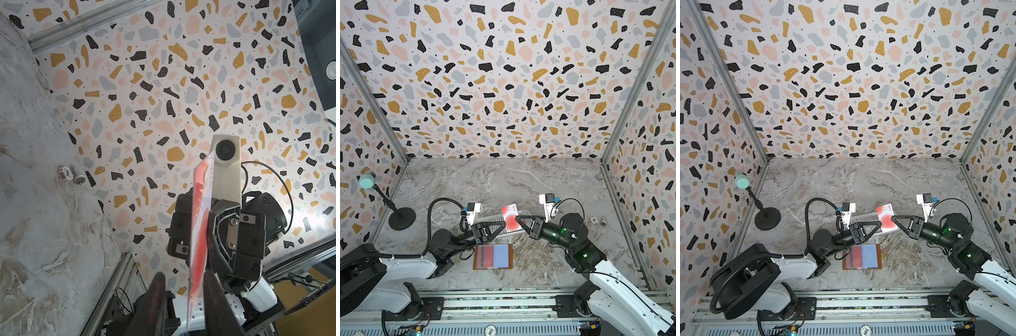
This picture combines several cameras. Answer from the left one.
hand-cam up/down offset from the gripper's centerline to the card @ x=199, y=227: 1.1 centimeters up
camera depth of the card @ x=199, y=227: 11.3 centimeters
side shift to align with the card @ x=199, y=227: 1.0 centimeters to the right
